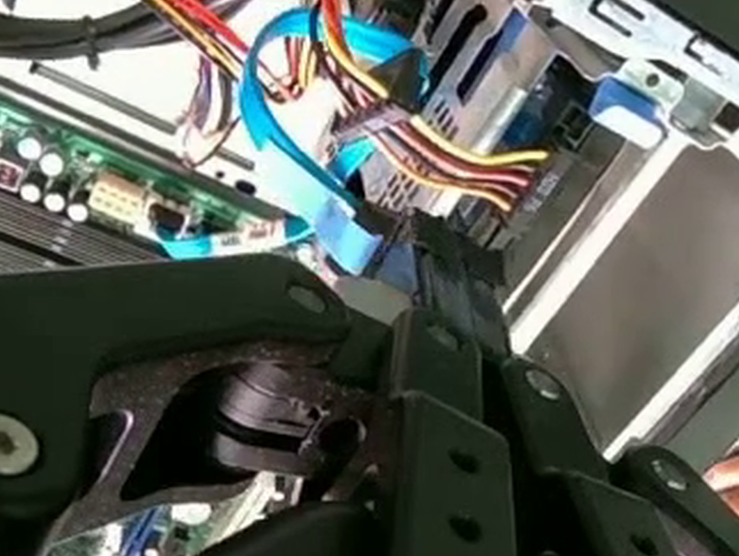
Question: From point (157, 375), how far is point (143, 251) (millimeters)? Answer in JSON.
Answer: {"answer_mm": 286}

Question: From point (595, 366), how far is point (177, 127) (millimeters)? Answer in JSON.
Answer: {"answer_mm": 183}

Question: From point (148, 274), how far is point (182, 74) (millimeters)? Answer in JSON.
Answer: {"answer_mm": 264}

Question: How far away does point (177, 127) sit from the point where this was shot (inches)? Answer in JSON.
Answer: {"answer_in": 14.2}

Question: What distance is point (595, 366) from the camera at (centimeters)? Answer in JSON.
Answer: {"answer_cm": 31.4}

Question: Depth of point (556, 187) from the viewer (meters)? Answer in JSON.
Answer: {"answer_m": 0.224}

